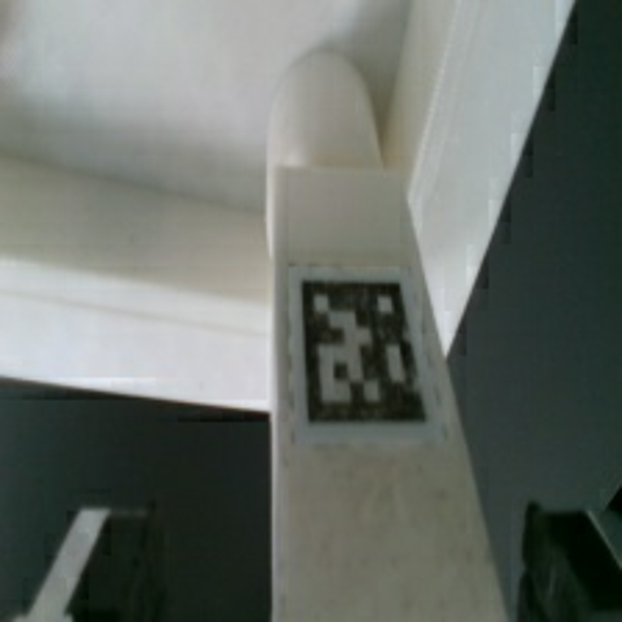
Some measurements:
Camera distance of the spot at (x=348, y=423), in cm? ~7.2 centimeters
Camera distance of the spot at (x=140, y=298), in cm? ~12.3 centimeters
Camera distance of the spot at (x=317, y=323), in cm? ~8.2 centimeters
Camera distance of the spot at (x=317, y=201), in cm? ~9.7 centimeters
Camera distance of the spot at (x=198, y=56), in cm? ~12.2 centimeters
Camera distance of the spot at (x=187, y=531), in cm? ~22.5 centimeters
